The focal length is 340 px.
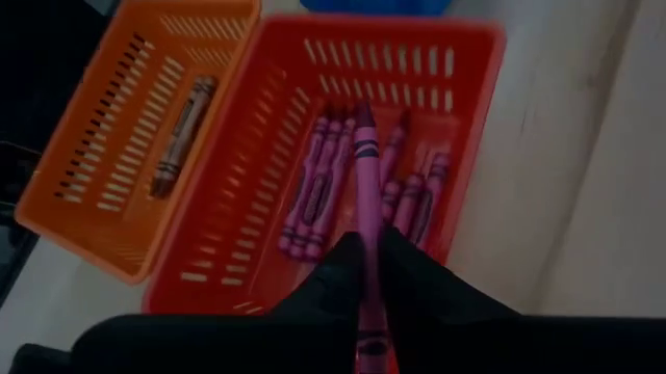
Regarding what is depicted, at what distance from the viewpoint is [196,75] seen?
0.802 feet

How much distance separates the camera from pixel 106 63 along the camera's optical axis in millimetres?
207

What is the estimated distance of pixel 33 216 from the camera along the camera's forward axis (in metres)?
0.180

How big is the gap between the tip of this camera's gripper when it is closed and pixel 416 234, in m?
0.060

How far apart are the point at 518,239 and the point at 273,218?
4.79 inches

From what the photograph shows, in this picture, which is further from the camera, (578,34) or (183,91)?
(183,91)

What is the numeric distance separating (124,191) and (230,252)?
10.8 cm

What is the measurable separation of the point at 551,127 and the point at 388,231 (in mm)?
110

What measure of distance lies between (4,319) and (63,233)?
5.97 inches

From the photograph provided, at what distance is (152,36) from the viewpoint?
0.220m

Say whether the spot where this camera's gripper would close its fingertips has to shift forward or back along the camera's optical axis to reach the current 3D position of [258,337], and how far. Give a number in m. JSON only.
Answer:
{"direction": "back", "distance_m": 0.074}

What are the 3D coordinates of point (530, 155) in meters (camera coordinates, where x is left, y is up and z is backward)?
(-0.091, 0.016, -0.158)

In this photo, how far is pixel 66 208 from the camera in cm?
19.4

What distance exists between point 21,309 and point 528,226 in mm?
345

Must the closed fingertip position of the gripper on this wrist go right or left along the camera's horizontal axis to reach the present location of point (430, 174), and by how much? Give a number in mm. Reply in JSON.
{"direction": "right", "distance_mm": 36}

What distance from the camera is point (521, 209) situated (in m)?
0.153

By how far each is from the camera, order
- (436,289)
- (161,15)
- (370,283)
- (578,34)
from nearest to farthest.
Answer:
(436,289) < (370,283) < (578,34) < (161,15)

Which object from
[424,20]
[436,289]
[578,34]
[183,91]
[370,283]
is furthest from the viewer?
[183,91]

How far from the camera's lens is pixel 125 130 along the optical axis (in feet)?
0.719

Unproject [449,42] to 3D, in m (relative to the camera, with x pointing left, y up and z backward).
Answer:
(-0.044, 0.058, -0.132)

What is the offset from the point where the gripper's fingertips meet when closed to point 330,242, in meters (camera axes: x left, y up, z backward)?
(0.014, -0.010, -0.068)

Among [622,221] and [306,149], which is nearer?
[622,221]

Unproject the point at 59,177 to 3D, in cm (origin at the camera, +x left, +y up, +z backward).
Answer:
(15.8, 0.7, -19.0)

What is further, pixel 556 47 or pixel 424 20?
pixel 556 47

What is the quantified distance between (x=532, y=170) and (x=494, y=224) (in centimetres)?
3.1

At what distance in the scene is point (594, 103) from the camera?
6.09 inches

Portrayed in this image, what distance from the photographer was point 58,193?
192 millimetres
